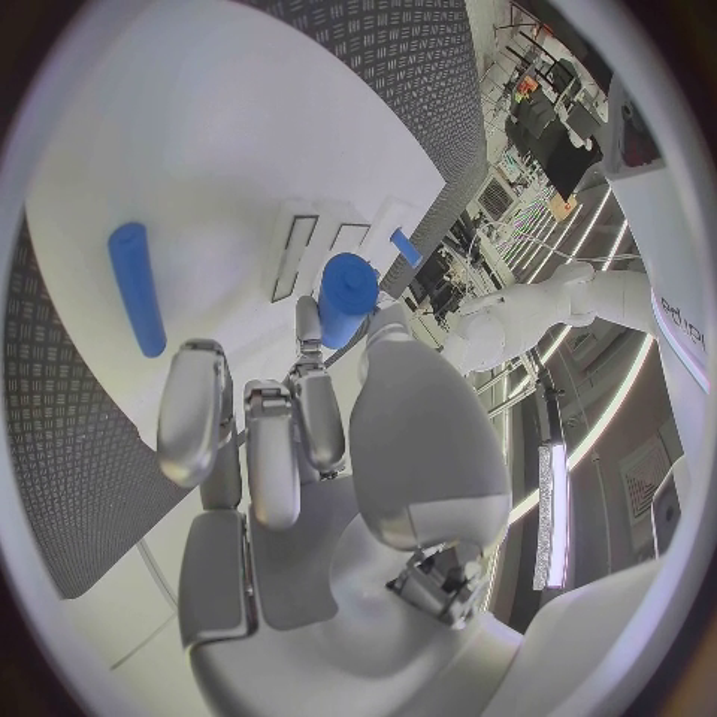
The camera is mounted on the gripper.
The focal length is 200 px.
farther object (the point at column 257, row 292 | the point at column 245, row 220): the point at column 257, row 292
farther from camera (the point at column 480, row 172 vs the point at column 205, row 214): the point at column 480, row 172
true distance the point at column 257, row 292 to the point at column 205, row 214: 0.064 m
